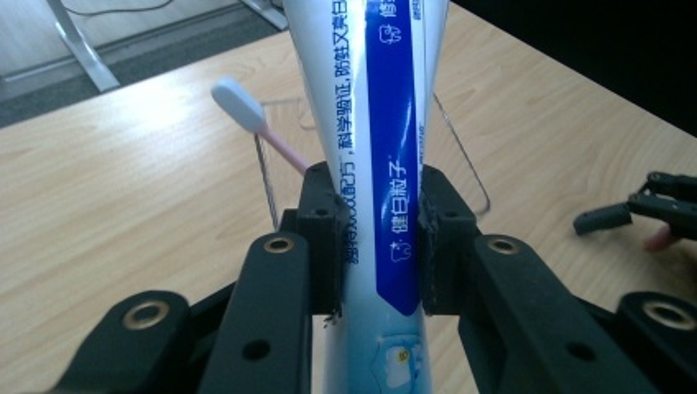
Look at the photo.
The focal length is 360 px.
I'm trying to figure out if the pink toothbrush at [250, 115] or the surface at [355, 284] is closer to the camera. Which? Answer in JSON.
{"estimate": "surface at [355, 284]"}
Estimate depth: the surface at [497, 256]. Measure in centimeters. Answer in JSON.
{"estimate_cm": 7.3}
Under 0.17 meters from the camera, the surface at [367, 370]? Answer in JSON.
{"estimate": true}
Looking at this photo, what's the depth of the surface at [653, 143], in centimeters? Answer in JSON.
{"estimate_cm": 39.2}
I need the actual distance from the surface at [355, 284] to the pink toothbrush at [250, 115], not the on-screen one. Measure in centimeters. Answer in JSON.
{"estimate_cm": 11.7}
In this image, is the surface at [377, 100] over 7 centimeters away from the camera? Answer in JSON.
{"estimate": true}
